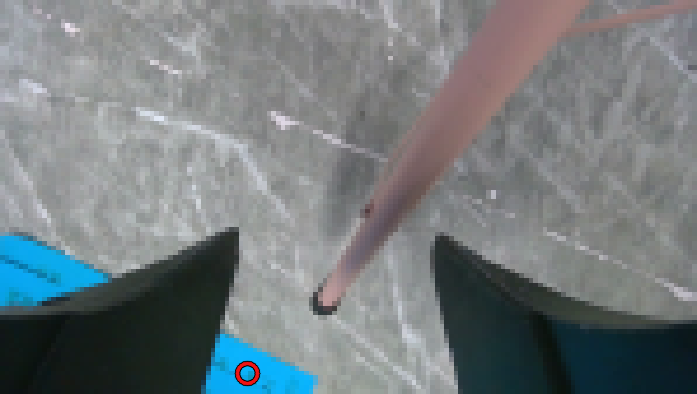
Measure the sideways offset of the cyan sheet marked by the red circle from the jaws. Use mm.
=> left by 76 mm
